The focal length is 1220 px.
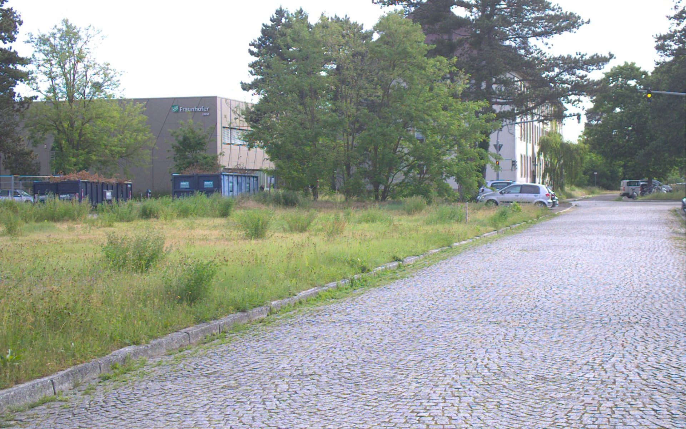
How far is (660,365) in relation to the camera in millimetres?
10153

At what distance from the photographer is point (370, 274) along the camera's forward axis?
20.4 meters

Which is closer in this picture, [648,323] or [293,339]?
[293,339]

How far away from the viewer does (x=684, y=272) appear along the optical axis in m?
20.7

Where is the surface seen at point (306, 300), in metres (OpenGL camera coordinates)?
(-0.46, -1.21, -16.47)

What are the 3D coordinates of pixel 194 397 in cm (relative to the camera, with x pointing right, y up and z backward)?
(-108, -136, -901)

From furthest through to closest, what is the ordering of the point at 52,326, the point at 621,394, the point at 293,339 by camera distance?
the point at 293,339 > the point at 52,326 > the point at 621,394

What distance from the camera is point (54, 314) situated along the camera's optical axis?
11677mm

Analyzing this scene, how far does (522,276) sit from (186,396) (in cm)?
1120

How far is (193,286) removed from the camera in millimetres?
14195

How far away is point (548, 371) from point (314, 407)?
2204 millimetres

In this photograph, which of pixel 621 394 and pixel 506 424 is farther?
pixel 621 394

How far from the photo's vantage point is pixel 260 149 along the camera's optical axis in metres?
64.0

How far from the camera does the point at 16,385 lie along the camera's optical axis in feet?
30.6

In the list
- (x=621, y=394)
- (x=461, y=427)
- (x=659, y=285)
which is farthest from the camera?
(x=659, y=285)

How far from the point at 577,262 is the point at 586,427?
50.4 ft

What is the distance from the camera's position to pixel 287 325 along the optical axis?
45.6 feet

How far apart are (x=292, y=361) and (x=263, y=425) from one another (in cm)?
265

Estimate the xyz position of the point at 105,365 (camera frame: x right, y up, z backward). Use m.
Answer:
(-2.02, -1.32, -10.52)

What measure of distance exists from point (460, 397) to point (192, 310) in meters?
5.30

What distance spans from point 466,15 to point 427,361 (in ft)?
228

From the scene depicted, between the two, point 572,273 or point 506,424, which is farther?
point 572,273

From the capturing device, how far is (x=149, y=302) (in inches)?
527
